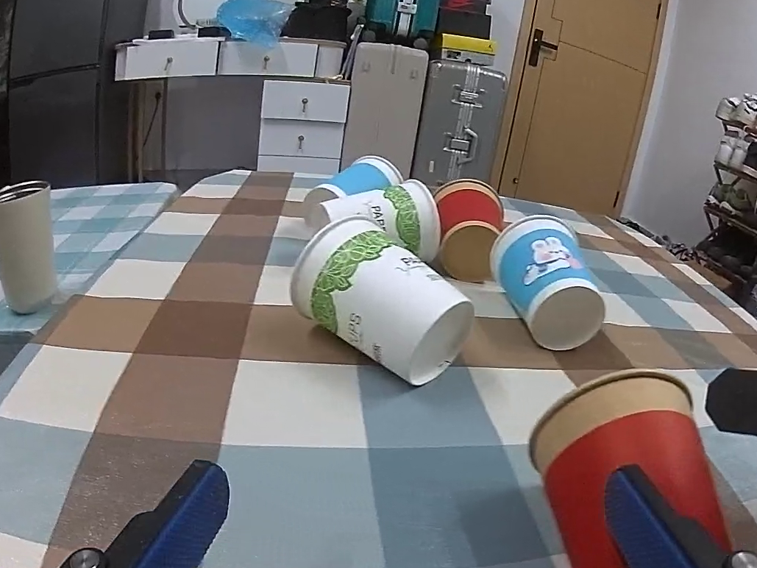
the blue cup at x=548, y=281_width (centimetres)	6.8
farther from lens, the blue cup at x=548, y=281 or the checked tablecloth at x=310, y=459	blue cup
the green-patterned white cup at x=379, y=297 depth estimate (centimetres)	25.3
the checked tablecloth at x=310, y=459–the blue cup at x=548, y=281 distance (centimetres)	21.0
